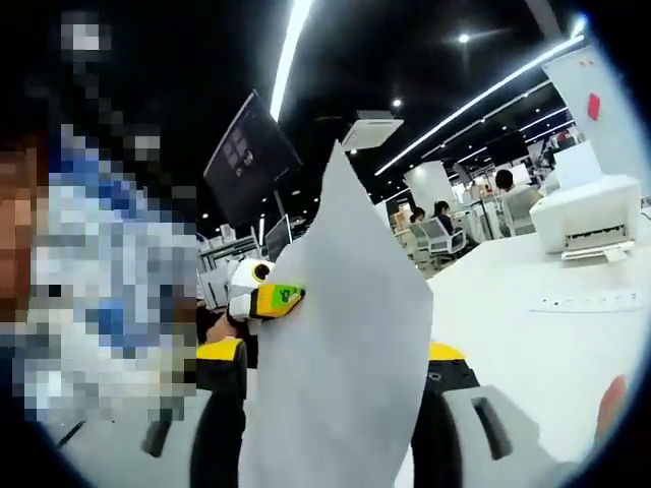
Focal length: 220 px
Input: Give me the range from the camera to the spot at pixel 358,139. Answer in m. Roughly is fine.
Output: Estimated at 3.13 metres.
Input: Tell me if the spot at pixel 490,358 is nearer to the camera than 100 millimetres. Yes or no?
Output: no
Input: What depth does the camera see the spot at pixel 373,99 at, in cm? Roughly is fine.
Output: I'd say 250 centimetres.
